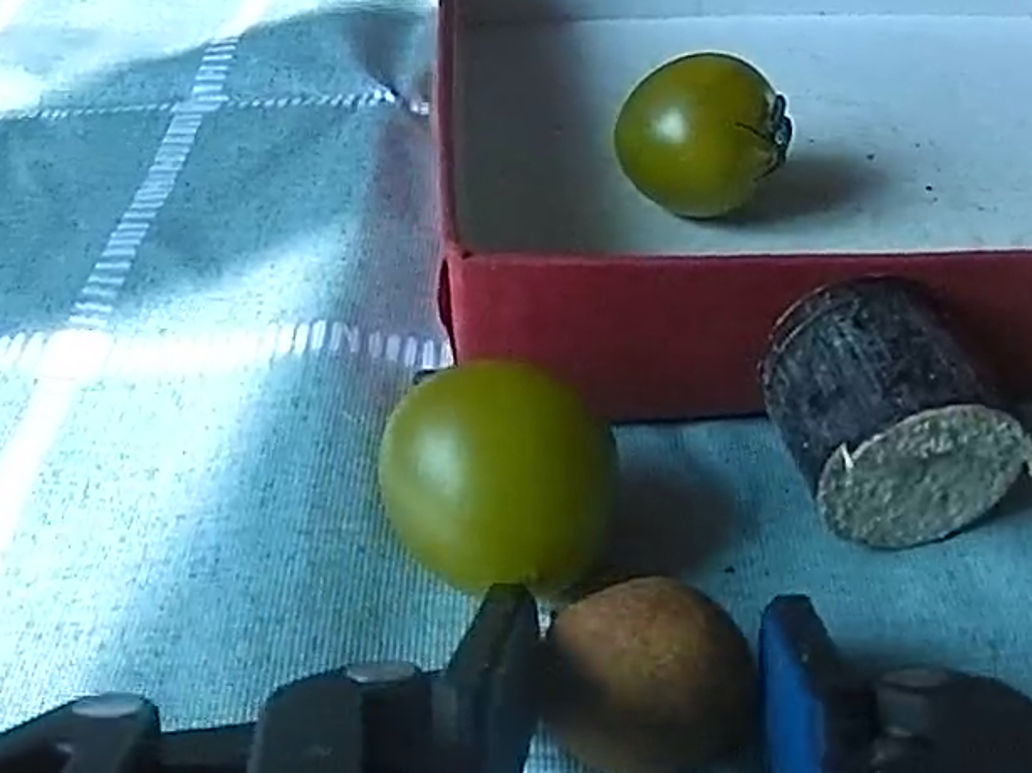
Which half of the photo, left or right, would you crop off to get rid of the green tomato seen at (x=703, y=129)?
right
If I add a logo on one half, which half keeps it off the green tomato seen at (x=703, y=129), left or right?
left
